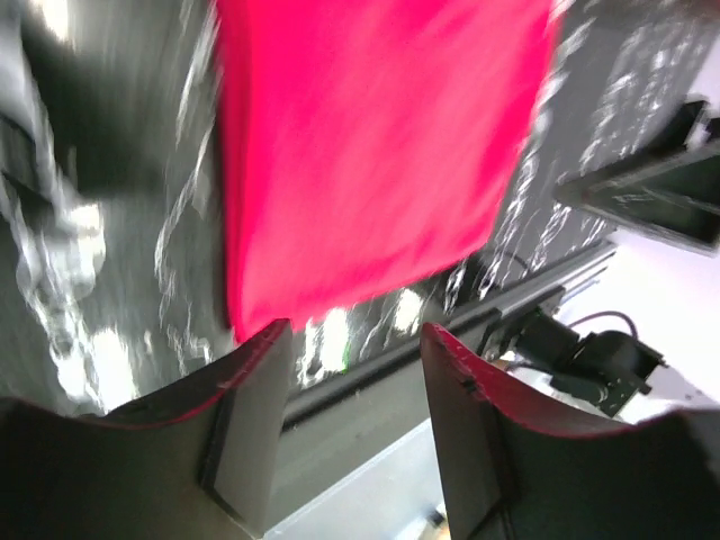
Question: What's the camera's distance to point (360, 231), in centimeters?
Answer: 23.6 centimeters

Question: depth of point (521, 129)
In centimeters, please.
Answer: 28.4 centimeters

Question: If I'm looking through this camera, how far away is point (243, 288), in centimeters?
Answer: 20.1 centimeters

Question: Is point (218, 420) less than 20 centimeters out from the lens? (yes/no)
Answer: yes

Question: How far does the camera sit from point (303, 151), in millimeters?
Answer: 186 millimeters

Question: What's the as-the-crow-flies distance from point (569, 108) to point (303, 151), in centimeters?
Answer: 27.7 centimeters

